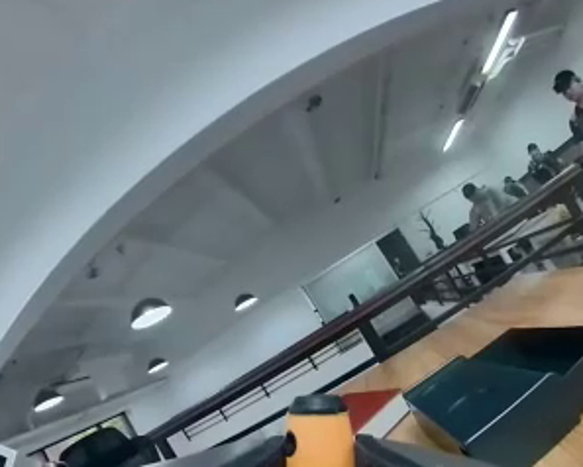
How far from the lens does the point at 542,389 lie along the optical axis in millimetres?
223

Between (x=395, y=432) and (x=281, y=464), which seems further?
(x=395, y=432)

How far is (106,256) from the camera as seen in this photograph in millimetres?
3508

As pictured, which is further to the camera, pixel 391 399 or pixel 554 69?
pixel 554 69

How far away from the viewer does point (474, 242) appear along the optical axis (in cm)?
113.0

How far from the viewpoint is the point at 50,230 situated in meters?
1.545

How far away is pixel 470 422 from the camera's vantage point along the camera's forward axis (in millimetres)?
253

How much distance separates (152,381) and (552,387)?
733.4cm

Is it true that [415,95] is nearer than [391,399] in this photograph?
No

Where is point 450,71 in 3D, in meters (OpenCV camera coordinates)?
(2.378, -2.620, 4.094)

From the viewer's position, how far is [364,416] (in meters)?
0.507

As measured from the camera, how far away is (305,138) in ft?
13.439

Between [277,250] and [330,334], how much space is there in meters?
4.979

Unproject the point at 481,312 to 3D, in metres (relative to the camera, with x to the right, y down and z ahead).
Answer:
(0.632, 0.246, 0.838)

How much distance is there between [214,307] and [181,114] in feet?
16.701

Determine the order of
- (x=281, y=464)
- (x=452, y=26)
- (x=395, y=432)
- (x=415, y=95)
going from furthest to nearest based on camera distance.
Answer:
(x=415, y=95) → (x=452, y=26) → (x=395, y=432) → (x=281, y=464)

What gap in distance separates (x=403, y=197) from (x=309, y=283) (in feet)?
9.106

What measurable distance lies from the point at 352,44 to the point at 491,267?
7.574 ft

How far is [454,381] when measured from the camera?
15.08 inches

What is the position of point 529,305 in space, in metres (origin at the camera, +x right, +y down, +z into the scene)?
(0.633, 0.169, 0.630)

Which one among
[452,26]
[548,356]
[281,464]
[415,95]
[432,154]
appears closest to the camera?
[281,464]

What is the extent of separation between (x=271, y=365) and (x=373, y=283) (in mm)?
5282

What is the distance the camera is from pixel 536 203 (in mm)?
1095
